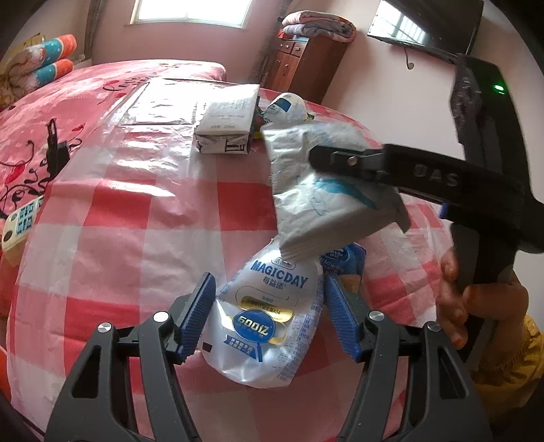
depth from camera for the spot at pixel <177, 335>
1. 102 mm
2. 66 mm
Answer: 2
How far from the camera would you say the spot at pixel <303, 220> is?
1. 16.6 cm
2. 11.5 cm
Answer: 2
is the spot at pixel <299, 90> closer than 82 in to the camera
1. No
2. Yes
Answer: 2
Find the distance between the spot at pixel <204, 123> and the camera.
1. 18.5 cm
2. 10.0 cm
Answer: 1
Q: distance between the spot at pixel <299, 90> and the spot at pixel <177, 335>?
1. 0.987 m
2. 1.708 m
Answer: 2
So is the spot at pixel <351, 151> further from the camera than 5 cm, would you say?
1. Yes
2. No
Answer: 1
